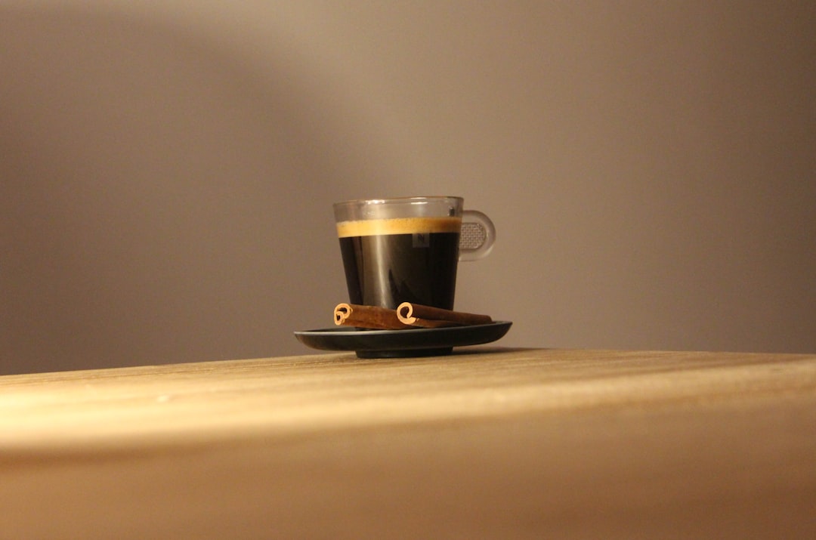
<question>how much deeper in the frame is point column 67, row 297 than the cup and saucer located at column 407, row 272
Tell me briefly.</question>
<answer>It's 39.9 cm deeper.</answer>
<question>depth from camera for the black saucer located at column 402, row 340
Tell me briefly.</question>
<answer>It's about 71.2 cm away.</answer>
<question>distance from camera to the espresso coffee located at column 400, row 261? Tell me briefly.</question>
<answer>About 79.0 cm from the camera.</answer>
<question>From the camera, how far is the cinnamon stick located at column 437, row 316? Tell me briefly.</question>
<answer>Approximately 75.8 cm.</answer>
